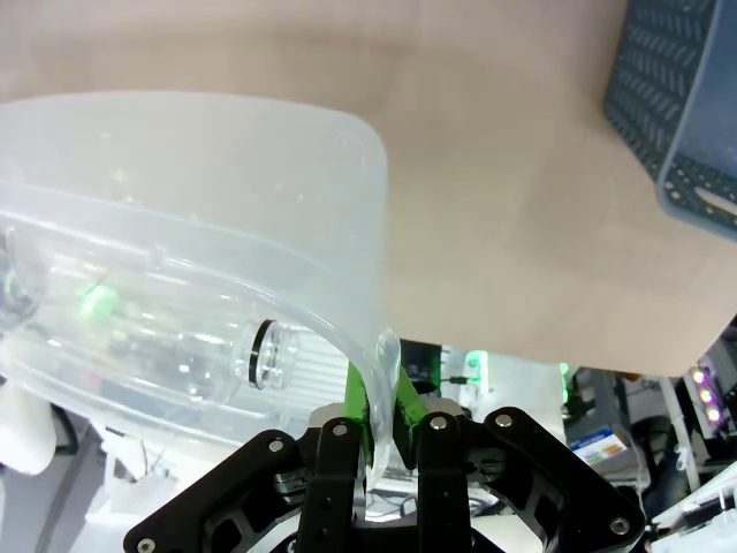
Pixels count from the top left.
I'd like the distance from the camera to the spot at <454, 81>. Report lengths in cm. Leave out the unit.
28.2
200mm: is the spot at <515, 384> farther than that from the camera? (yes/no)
Yes.
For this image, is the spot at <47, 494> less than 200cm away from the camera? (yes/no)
No.
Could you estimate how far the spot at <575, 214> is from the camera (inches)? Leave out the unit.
13.4
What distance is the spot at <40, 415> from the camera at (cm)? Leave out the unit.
46.8
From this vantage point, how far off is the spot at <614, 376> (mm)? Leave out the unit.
1639
